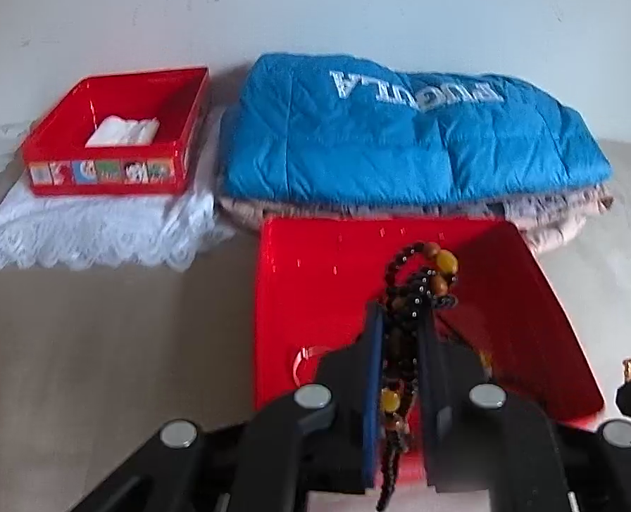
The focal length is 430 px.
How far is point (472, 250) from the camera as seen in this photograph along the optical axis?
438 mm

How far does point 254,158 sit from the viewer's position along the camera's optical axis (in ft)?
1.442

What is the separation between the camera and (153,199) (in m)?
0.486

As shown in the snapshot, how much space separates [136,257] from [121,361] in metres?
0.125

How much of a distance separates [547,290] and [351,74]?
0.352 m

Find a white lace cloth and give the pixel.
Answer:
(94, 226)

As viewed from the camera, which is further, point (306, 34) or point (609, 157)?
point (609, 157)

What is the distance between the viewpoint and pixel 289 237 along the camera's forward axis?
41.5 cm

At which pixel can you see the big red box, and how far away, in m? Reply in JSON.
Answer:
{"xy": [312, 269], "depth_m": 0.443}

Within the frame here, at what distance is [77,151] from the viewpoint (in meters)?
0.452

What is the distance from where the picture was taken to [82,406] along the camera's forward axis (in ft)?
1.048

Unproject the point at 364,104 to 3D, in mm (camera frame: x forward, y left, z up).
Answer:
(478, -54, 176)

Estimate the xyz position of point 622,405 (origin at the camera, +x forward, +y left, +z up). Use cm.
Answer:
(15.3, -13.5, -7.4)

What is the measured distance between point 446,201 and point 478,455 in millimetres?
411

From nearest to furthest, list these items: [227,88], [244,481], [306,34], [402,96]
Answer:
[244,481]
[402,96]
[306,34]
[227,88]

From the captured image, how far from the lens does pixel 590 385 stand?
274mm

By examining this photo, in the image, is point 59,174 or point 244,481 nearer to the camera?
point 244,481

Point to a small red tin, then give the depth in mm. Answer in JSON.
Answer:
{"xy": [115, 135], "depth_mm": 570}

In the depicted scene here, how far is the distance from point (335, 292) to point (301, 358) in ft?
0.281

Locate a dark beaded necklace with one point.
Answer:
(410, 304)

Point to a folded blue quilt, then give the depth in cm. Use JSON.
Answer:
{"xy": [410, 128], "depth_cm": 46.0}

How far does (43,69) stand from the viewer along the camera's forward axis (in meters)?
0.597
